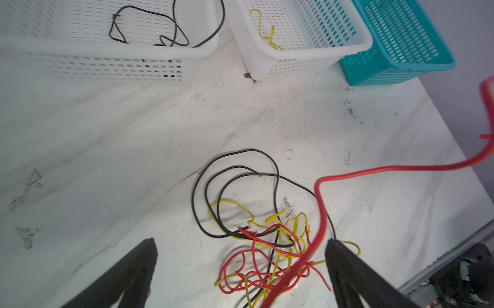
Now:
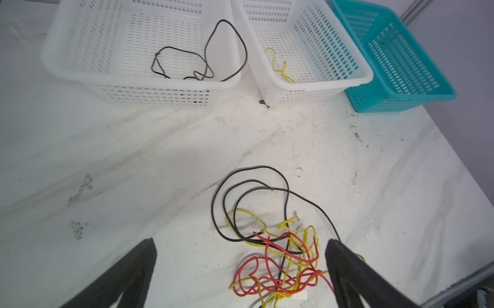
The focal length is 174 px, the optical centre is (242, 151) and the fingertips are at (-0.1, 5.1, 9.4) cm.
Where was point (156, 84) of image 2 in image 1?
[114, 51]
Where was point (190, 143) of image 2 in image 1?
[163, 126]
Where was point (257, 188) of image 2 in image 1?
[244, 175]
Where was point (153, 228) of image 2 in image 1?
[123, 228]
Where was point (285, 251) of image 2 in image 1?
[275, 245]
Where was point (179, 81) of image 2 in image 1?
[143, 47]
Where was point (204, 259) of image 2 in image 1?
[185, 257]
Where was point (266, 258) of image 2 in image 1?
[254, 250]
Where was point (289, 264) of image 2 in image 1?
[279, 256]
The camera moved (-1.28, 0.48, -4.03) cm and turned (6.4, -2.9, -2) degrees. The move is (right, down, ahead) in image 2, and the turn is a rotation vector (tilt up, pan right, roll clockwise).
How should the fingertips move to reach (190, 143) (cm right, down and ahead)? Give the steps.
Same point in image 1: (163, 126)
Lens distortion: small
With the camera's turn undone = (163, 126) rotated by (-6.4, 2.9, 2) degrees = (175, 143)
Shift in x = 175 - 190 = -15 px
Pixels from centre = 175 - 242 = -67 px
Depth = (focal length * move right - pixels from centre * move ahead) / shift = (174 * (-1.28) - (-67) * (-4.03)) / (-15) = (-222.72 - 270.01) / (-15) = -492.73 / (-15) = 32.8 cm
Right of the camera = (x - centre x) * depth / focal length = (190 - 242) * 32.8 / 174 = -9.8 cm
Down from the camera = (y - centre y) * depth / focal length = (143 - 151) * 32.8 / 174 = -1.5 cm
Offset = (right, down, depth) - fingertips = (-9.8, -1.5, 32.8) - (-0.1, 5.1, 9.4) = (-9.7, -6.6, 23.4) cm
Is that point where the fingertips would close? no
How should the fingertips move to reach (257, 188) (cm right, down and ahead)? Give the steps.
Same point in image 1: (244, 175)
Lens distortion: small
With the camera's turn undone = (244, 175) rotated by (-6.4, 2.9, 2) degrees = (252, 195)
Shift in y = 195 - 188 = 7 px, too small to triangulate
Depth by eye ≈ 32.5 cm
Right of the camera ≈ 2.9 cm
Down from the camera ≈ 6.5 cm
Offset = (right, down, depth) - fingertips = (2.9, 6.5, 32.5) - (-0.1, 5.1, 9.4) = (3.0, 1.4, 23.1) cm
Is that point where the fingertips would close? no
